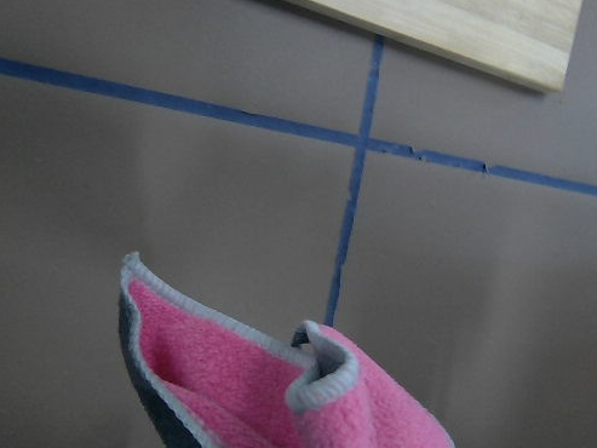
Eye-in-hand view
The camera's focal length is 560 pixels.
How much extra depth does the spot at pixel <430, 119> have over the spot at pixel <120, 412>, in cm?

6.8cm.

How much extra depth does the spot at pixel <560, 254> have over the spot at pixel <144, 166>, in cm?

15.7cm.

How much extra depth does the spot at pixel <298, 166> have over the spot at pixel <45, 32>, in cm?

7.5cm.

